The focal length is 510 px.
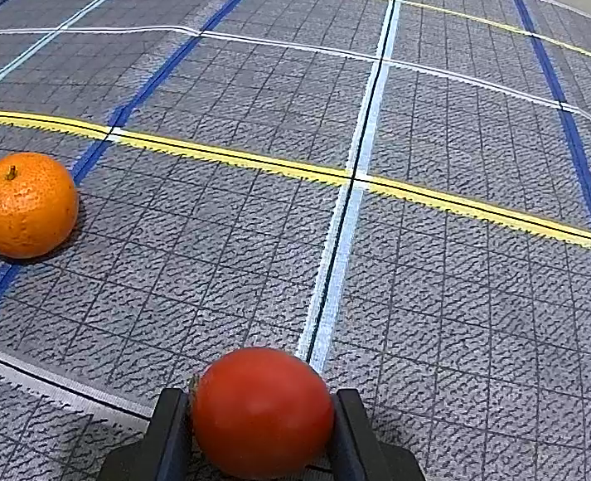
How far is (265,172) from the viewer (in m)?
0.191

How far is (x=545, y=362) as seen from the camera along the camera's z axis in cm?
14.0

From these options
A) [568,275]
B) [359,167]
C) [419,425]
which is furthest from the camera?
[359,167]

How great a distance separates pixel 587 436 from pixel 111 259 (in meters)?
0.158

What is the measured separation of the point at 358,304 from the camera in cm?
15.2

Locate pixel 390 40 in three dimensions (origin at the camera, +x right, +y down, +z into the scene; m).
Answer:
(0.058, -0.119, 0.283)

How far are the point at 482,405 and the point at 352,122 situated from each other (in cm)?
13.4

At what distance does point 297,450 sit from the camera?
101 mm

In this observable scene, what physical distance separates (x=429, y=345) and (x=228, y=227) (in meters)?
0.076

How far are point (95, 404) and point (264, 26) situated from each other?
240 mm

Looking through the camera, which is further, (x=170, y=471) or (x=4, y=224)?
(x=4, y=224)

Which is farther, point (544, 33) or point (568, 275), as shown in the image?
point (544, 33)

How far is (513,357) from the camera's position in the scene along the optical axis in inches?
5.54

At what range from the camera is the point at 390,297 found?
154mm

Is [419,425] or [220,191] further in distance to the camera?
[220,191]

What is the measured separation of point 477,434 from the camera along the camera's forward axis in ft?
0.407

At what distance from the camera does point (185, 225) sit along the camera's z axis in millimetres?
170

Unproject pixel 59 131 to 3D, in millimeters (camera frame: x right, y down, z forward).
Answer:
(-104, -50, 206)

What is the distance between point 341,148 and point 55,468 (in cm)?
15.6

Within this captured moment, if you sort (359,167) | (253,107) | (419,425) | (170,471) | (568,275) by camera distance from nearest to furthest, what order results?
(170,471), (419,425), (568,275), (359,167), (253,107)

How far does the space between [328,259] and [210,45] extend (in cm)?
16.4

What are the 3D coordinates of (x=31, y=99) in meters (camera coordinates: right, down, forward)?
(-0.132, -0.074, 0.227)

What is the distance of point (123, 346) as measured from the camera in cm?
13.7
